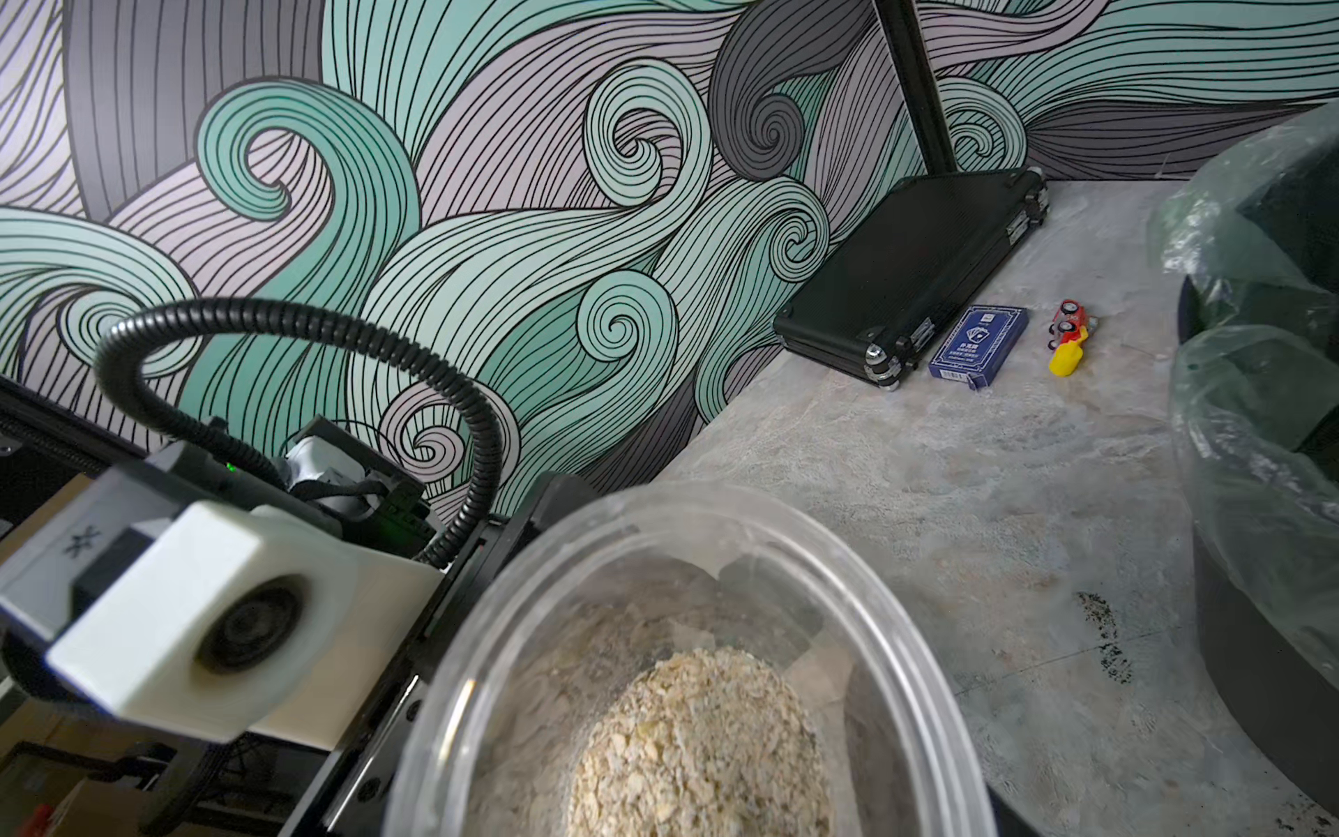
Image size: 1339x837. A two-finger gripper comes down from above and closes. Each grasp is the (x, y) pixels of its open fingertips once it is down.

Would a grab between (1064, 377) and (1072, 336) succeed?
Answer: No

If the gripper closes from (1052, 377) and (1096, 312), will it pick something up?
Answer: Yes

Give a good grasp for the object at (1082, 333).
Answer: [[1026, 343], [1118, 345]]

